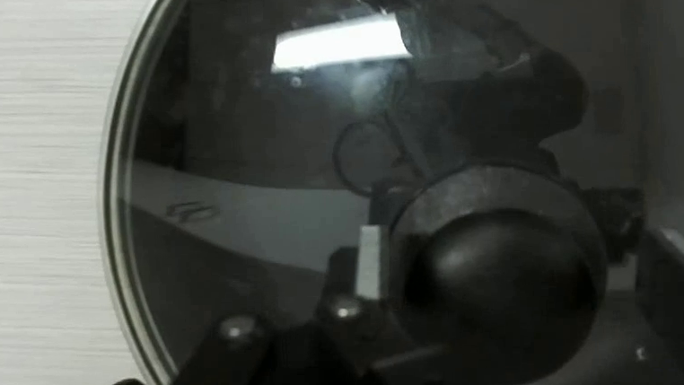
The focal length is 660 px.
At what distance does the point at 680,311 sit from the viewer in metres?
0.14

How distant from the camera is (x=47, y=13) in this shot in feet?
1.05

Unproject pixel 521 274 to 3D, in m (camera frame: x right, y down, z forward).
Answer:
(0.043, 0.020, 0.155)

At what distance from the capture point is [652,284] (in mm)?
158

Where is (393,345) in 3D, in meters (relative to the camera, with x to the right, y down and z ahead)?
(0.009, 0.026, 0.110)

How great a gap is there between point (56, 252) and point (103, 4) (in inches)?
5.08

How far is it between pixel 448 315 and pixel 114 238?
105 mm

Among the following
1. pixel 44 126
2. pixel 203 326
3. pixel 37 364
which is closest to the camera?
pixel 203 326

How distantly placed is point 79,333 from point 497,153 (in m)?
0.27

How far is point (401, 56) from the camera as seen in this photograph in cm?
18.2

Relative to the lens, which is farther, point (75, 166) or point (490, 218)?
point (75, 166)

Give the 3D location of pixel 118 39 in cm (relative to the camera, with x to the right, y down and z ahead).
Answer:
(-10.4, -7.2, 31.8)

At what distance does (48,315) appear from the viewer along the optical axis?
0.36m

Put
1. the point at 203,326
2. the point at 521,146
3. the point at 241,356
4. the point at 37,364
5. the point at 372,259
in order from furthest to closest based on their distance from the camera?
the point at 37,364 > the point at 203,326 > the point at 521,146 > the point at 372,259 > the point at 241,356

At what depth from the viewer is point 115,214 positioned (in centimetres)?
20.2

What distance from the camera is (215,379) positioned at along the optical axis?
10.3cm

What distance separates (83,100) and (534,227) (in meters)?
0.25

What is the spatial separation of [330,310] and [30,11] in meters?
0.27

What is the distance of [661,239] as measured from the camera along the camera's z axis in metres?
0.15

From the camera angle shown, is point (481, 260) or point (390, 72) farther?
point (390, 72)

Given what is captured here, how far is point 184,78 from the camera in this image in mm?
195

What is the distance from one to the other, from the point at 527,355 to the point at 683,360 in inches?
1.36

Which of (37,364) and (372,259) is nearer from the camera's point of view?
(372,259)
